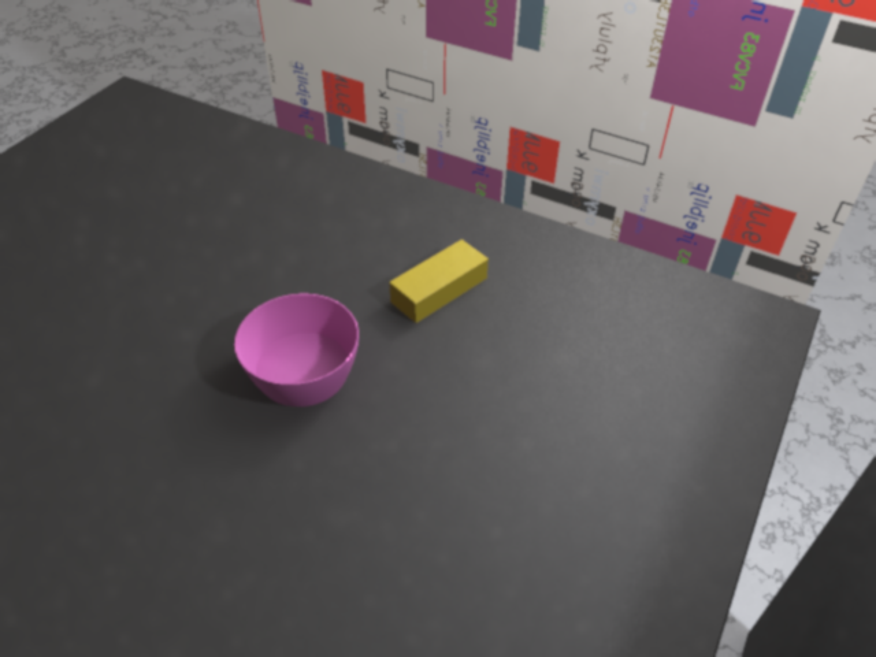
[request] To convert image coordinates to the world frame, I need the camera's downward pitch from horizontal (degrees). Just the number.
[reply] 47
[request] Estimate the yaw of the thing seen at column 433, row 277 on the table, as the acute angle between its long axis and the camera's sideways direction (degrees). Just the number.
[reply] 42
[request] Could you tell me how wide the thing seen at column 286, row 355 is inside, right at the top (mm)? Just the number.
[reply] 116
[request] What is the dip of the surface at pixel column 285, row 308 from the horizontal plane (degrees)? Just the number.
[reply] 78
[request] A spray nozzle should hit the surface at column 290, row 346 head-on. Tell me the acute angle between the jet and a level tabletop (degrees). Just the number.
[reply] 90
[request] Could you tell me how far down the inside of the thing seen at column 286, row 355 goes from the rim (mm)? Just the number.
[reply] 45
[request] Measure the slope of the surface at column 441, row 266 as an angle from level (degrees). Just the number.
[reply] 0
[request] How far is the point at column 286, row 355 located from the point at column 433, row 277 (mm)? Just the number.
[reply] 176
